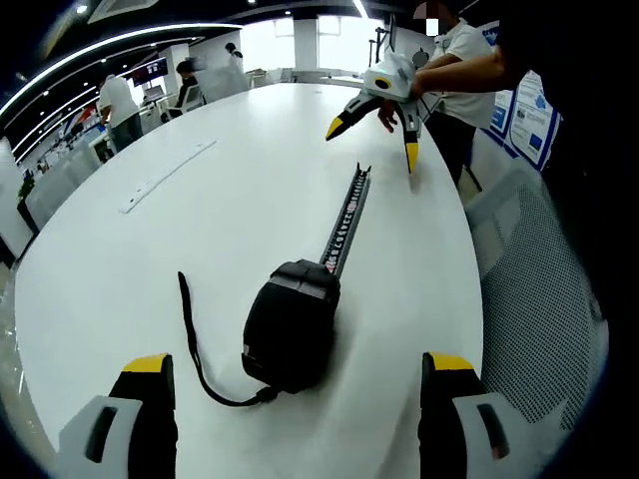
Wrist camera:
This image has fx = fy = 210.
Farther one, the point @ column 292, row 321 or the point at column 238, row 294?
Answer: the point at column 238, row 294
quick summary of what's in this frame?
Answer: A black tape measure with its blade pulled out lies on a white table, with a yellow-tipped gripper held by a person beyond it and an office-like room behind.
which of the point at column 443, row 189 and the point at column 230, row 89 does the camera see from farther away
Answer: the point at column 230, row 89
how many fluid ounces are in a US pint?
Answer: A US pint is 16 US fluid ounces.
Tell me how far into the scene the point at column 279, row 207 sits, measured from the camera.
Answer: about 285 millimeters
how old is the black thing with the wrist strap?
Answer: I can't tell its age from a photo.
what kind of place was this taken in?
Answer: An open-plan office or lab
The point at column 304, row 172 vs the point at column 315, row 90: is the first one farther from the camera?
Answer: no
